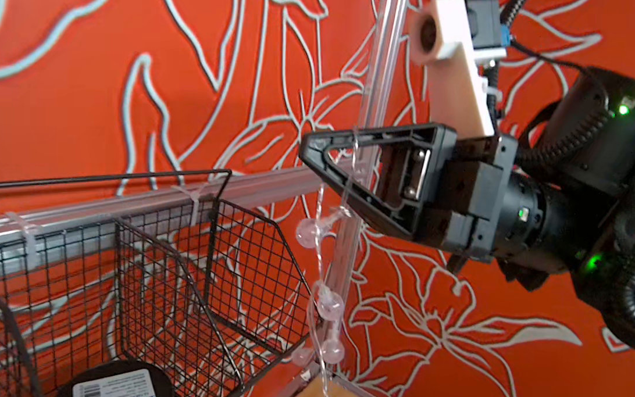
Prompt: the depth at point 134,17, in cm?
Response: 31.4 centimetres

Prompt: point 543,81 or point 545,197 nearer to camera
Response: point 545,197

Prompt: Range to point 191,249, in cm?
Response: 42.1 centimetres

Prompt: From the camera's point of view, is point 138,205 more than 18 centimetres away?
Response: yes

